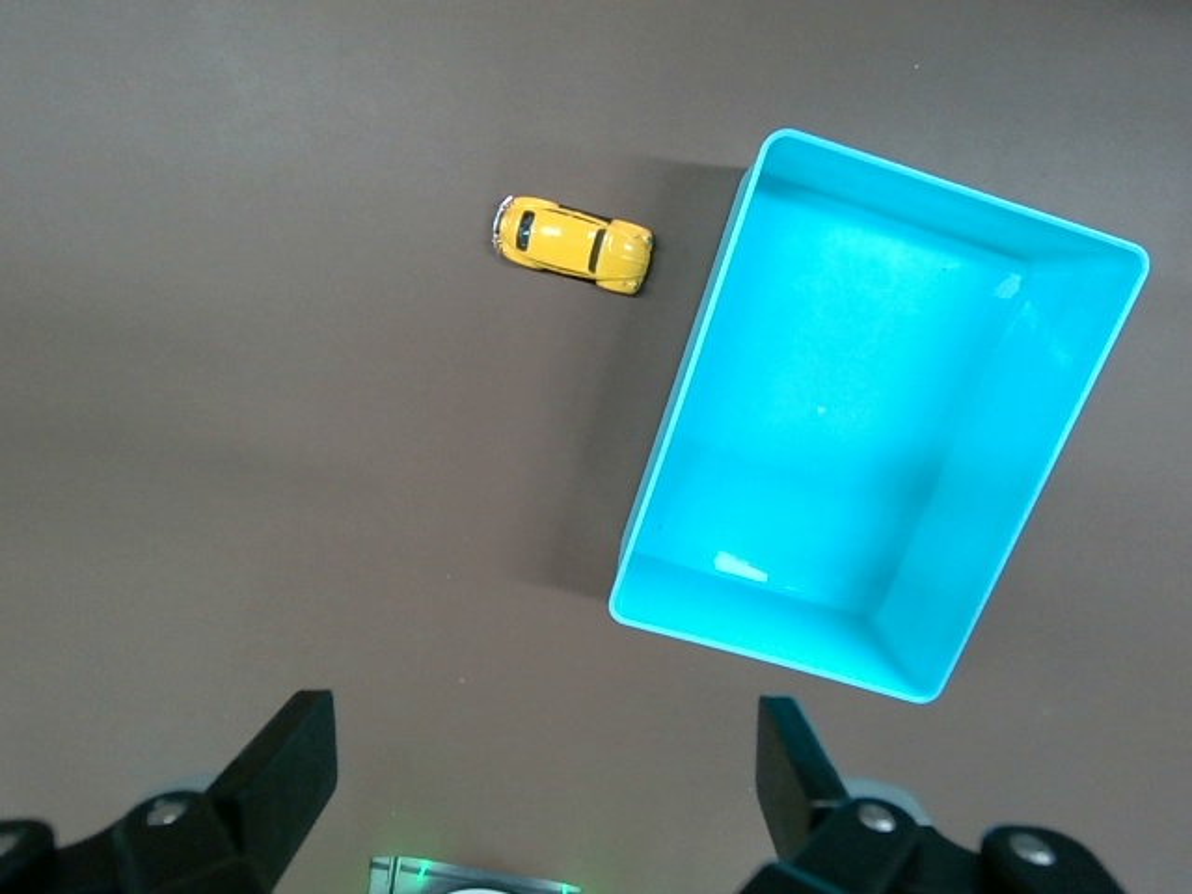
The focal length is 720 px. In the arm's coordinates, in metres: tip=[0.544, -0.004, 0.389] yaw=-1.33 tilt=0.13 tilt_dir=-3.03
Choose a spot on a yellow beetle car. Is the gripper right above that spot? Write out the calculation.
Yellow beetle car: at (541, 233)
Going straight down, the gripper lands at: (589, 401)
Offset right in the picture ≈ -0.031 m
Offset up in the picture ≈ 0.121 m
Picture right, in the arm's axes = (cos(yaw), sin(yaw)) = (cos(-1.33), sin(-1.33)) = (0.238, -0.971)
Picture up, in the arm's axes = (-sin(yaw), cos(yaw)) = (0.971, 0.238)
Move = offset right * picture right + offset up * picture up = -0.031 * (0.238, -0.971) + 0.121 * (0.971, 0.238) = (0.110, 0.059) m
New position = tip + move = (0.544, -0.004) + (0.110, 0.059) = (0.654, 0.055) m
Length of the move = sqrt(0.110^2 + 0.059^2) = 0.125 m
Lined up (within 0.02 m)? 0.125 >= 0.02, so no
